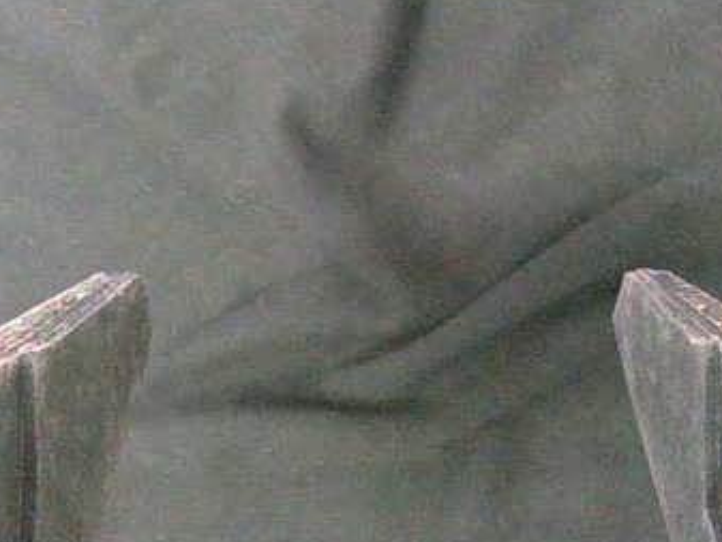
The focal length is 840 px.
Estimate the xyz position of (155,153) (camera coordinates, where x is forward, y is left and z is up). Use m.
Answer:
(0.224, 0.054, 0.031)

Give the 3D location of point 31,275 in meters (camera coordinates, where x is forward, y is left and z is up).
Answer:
(0.243, 0.092, -0.001)

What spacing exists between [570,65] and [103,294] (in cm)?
11.0

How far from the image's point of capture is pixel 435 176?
19.5cm

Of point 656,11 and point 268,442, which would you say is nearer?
point 656,11

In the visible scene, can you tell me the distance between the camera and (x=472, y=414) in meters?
0.197

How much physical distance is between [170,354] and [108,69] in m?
0.078

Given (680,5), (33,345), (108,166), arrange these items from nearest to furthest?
(33,345) → (680,5) → (108,166)

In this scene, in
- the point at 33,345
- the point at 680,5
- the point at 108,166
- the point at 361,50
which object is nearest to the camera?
the point at 33,345

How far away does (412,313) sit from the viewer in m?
0.200

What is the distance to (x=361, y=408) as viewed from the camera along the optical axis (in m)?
0.207

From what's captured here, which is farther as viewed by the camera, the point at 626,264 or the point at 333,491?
the point at 333,491

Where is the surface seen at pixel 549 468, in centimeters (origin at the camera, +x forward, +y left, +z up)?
(19.2, -4.3, -4.4)

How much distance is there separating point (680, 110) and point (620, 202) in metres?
0.023

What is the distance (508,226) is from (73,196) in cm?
12.2

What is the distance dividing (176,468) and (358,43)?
0.393ft

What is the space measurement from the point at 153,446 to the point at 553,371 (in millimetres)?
109

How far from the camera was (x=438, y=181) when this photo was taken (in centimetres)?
19.5

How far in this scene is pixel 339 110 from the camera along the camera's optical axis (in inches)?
8.00

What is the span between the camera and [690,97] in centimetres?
17.2

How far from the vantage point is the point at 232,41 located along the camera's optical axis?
0.699 feet

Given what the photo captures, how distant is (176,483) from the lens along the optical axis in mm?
230

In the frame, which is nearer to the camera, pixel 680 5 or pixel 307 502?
pixel 680 5
